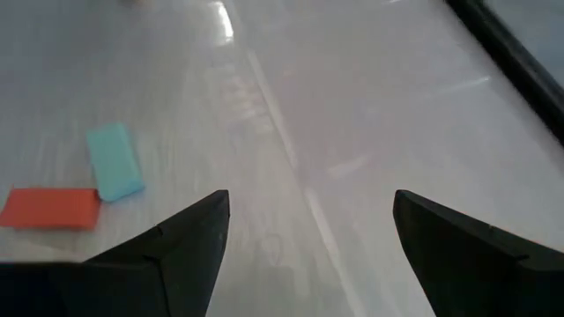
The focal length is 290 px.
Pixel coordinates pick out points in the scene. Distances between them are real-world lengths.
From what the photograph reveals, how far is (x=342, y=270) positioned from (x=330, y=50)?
22.1cm

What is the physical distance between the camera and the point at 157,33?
0.306 meters

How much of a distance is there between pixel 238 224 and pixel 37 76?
24.9 centimetres

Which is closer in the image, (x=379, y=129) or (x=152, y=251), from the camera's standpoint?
(x=152, y=251)

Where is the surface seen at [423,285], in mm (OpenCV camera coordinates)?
(44, 40, 88)

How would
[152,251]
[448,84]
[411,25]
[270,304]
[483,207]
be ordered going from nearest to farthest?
1. [152,251]
2. [270,304]
3. [483,207]
4. [448,84]
5. [411,25]

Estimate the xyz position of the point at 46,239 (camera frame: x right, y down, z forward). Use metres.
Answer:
(-0.182, 0.064, 0.218)

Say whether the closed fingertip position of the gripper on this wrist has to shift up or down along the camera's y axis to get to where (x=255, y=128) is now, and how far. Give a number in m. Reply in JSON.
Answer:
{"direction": "up", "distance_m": 0.046}

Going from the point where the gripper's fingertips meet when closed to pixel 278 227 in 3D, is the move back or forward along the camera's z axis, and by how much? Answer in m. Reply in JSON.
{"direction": "forward", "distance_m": 0.121}

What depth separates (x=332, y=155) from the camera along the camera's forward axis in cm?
25.9

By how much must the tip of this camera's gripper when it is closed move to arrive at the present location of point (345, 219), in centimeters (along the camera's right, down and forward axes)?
(4.2, 3.3, 12.7)

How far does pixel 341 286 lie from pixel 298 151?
0.116 metres

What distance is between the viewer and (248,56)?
29.8 centimetres

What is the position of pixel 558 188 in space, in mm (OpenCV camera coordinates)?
(250, 28, 256)

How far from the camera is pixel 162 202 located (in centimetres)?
23.4

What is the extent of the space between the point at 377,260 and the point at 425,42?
246mm

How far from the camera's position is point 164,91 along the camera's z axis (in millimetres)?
277

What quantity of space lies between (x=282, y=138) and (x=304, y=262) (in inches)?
4.28

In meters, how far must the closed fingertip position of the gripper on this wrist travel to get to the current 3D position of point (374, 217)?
0.148

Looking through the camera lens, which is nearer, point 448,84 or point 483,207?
point 483,207

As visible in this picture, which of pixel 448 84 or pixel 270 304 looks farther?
pixel 448 84

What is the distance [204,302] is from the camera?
0.279ft

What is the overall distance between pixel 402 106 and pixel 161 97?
0.236 m

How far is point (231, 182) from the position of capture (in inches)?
9.59

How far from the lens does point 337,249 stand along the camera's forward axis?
22.6cm

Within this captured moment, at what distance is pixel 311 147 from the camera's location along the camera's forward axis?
0.854 ft

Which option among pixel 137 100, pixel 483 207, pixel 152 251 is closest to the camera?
pixel 152 251
